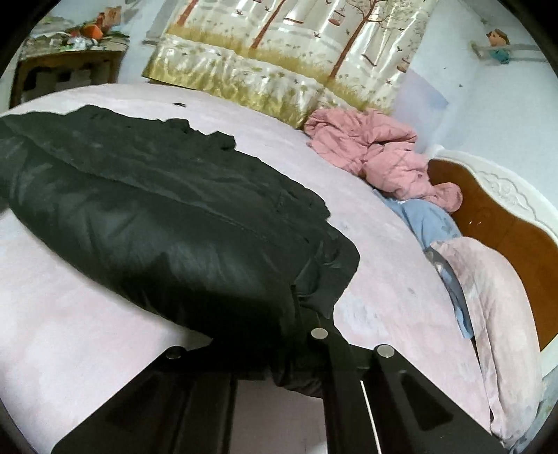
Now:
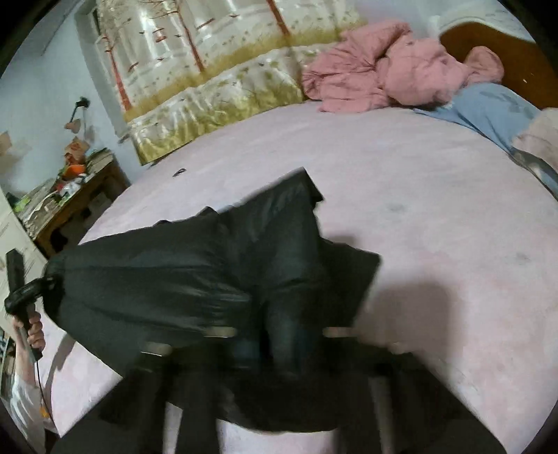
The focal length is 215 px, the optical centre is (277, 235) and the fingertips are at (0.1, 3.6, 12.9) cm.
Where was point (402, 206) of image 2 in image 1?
[347, 228]
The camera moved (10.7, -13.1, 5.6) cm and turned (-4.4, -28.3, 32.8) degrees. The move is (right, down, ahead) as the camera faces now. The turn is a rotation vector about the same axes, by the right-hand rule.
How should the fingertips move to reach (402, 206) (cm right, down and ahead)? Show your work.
In image 1: (347, 228)
Lens distortion: large, but it has little effect on this depth
With the camera's turn undone = (347, 228) rotated by (4.4, 28.3, -32.8) degrees = (467, 119)
Parallax in y = 119 - 206 = -87 px
Pixels from centre = 119 - 235 = -116 px
Depth = (focal length * move down - pixels from centre * move ahead) / parallax = (215 * (-13.1) - (-116) * 5.6) / (-87) = (-2816.5 - (-649.6)) / (-87) = -2166.9 / (-87) = 24.9 cm
Right of the camera ~ 16.7 cm
Down from the camera ~ -3.8 cm
From the fingertips = (right, down, depth) - fingertips = (16.7, -3.8, 24.9) - (0.1, 3.6, 12.9) = (16.6, -7.4, 12.0) cm
Between the fingers? no
